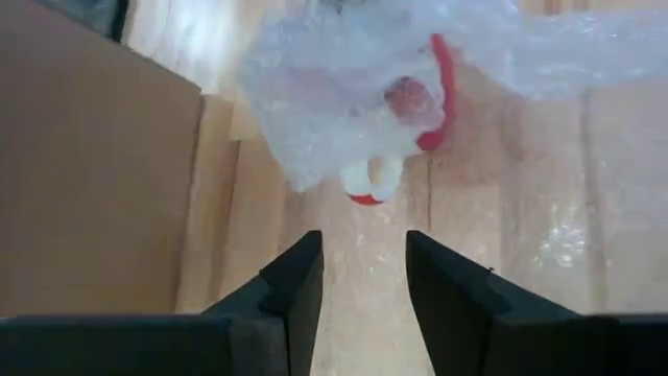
extra camera distance the spot at pixel <162, 263> compared to the spot at pixel <49, 110>: 3.2 inches.
farther one between the spot at pixel <204, 48> and the spot at pixel <522, 190>: The spot at pixel <204, 48>.
lens-to-spot at pixel <416, 239> distance: 3.9 inches.
camera range to the spot at pixel <513, 132>: 8.7 inches.
estimated 3D distance, the spot at pixel <49, 110> to the spot at pixel <162, 263>: 7.0 inches.
the spot at pixel <204, 48> distance from the spot at pixel <522, 190>: 15.7 inches.
